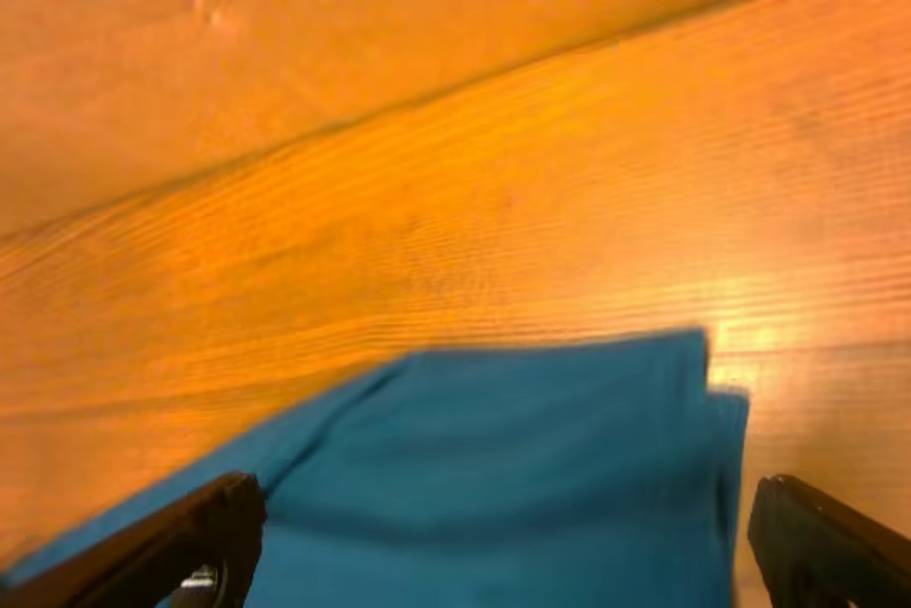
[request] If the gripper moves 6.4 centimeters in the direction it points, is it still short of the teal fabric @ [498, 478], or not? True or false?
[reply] True
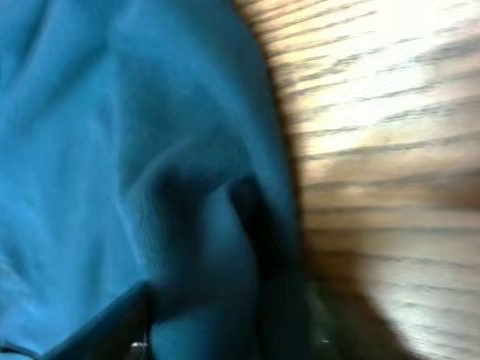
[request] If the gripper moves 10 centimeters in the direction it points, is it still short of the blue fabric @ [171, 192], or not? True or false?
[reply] False
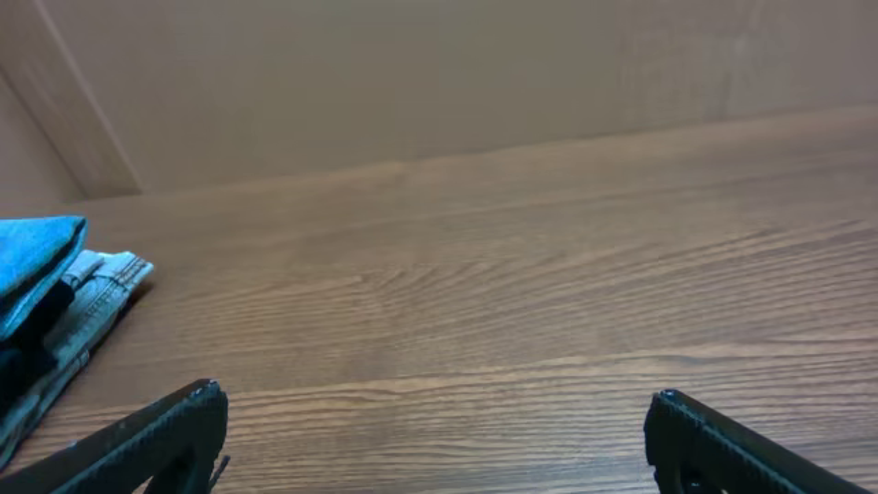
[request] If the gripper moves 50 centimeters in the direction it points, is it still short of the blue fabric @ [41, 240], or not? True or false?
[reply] False
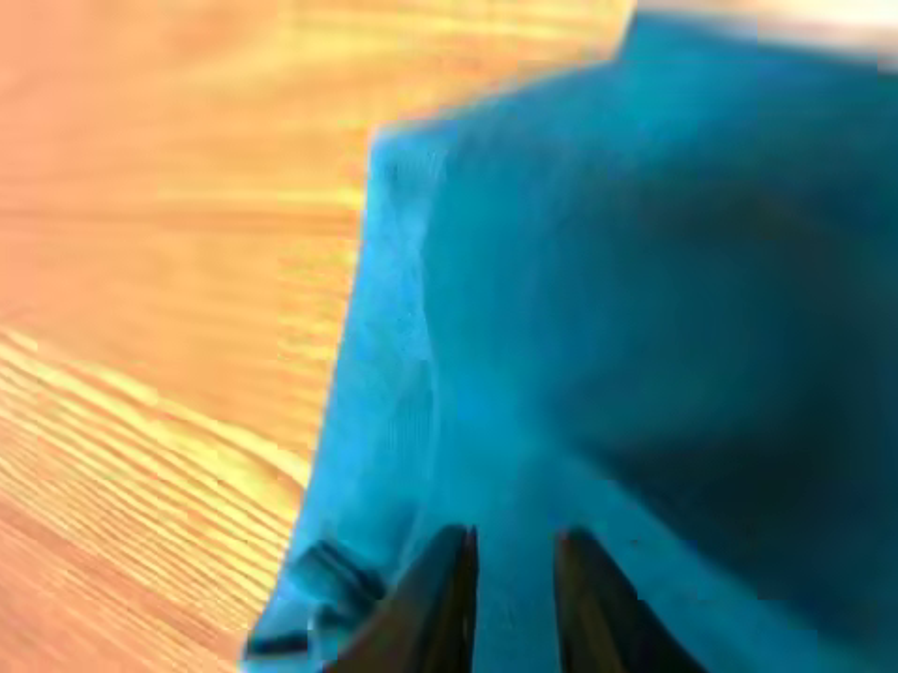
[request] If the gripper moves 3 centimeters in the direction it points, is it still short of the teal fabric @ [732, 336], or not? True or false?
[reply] True
